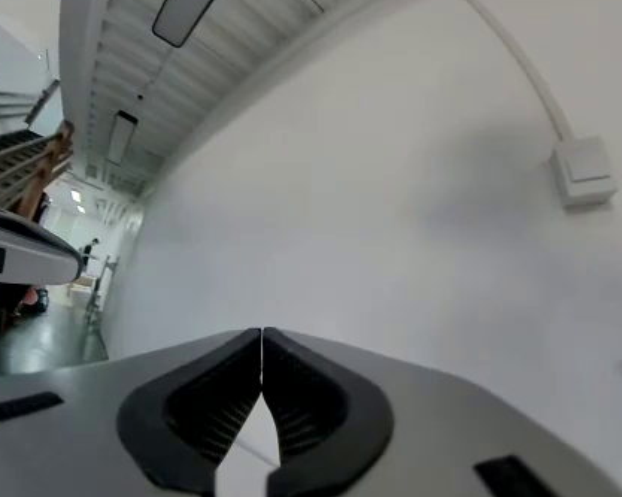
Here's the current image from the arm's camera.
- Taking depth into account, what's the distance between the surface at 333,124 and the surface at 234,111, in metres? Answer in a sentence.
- The distance from the surface at 333,124 to the surface at 234,111 is 0.835 m.
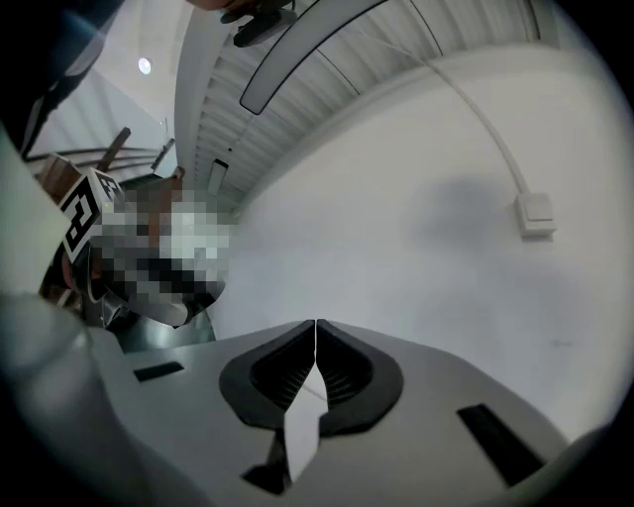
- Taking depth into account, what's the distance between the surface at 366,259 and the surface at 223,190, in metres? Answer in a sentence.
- The distance from the surface at 366,259 to the surface at 223,190 is 2.981 m.
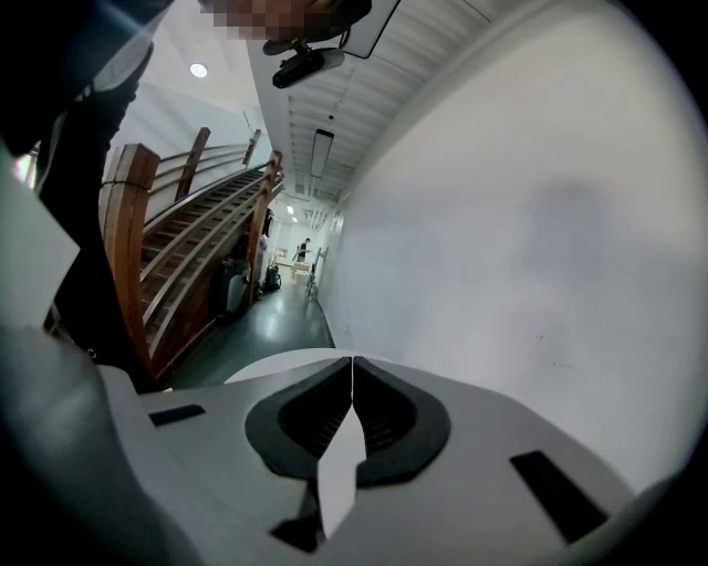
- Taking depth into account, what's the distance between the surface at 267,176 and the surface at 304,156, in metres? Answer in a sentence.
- The distance from the surface at 267,176 to the surface at 304,156 is 0.728 m.
